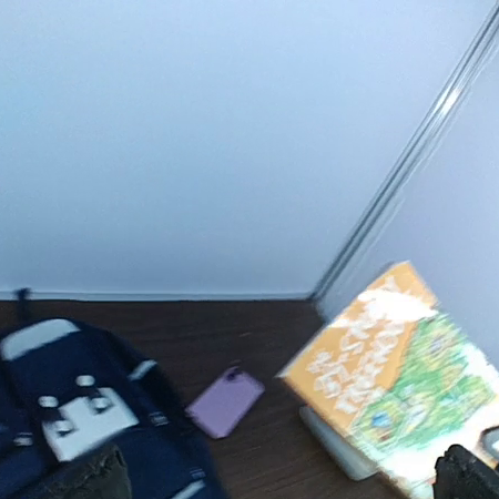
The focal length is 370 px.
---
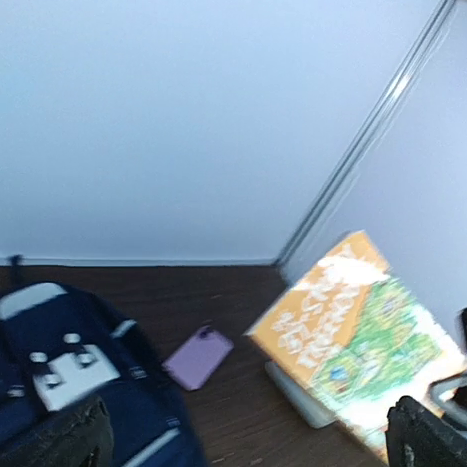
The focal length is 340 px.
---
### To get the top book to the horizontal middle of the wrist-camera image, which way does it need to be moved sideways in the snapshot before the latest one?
left

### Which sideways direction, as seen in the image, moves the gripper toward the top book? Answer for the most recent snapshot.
right

